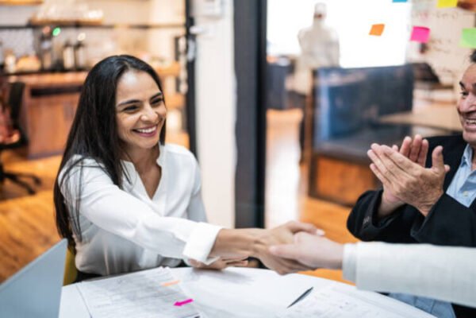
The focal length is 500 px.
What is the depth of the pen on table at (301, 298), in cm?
138.5
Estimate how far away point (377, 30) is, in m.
2.633
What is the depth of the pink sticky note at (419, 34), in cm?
248.2
